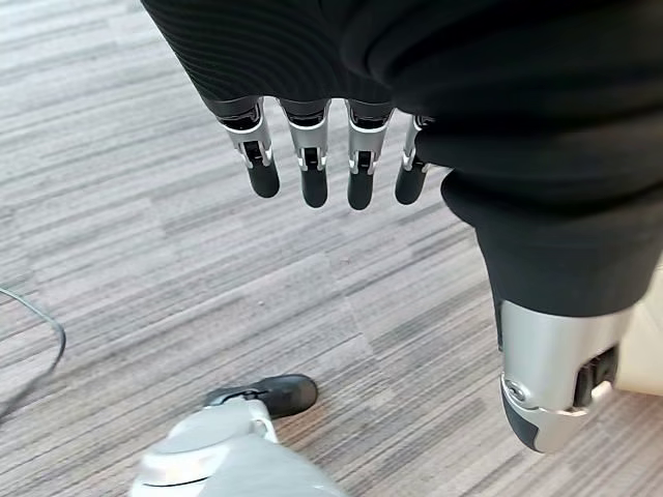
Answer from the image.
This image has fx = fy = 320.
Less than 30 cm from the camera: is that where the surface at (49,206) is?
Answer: no
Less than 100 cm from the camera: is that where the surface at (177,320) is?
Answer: yes
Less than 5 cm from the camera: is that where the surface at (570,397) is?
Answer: no
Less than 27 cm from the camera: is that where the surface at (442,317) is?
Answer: no
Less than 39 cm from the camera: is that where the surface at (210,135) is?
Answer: no
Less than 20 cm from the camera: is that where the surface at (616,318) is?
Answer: yes
